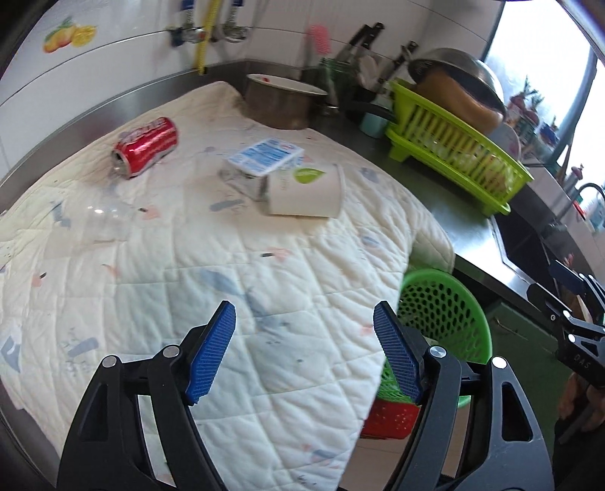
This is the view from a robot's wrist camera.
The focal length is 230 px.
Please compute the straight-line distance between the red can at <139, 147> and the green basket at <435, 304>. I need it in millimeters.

Close to 623 millimeters.

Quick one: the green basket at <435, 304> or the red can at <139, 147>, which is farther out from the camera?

The green basket.

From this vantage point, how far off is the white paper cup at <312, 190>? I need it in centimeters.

The camera is 25.7 centimeters from the white paper cup at <312, 190>.

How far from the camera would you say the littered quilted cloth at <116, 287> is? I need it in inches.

About 7.3 inches.

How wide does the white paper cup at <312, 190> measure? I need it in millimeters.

Roughly 85 millimeters.

